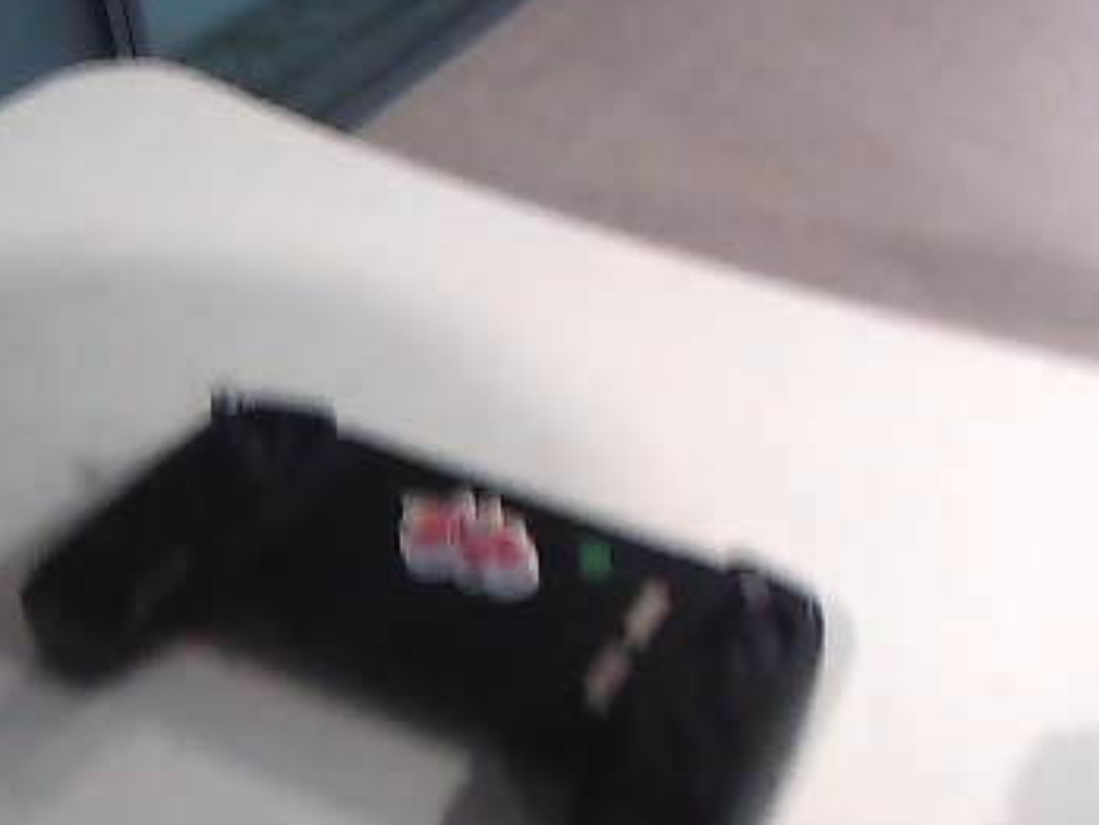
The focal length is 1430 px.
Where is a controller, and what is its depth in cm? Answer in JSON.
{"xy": [647, 669], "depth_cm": 38.5}
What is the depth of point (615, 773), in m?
0.35
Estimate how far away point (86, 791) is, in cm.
39.5
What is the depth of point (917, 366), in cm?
54.8
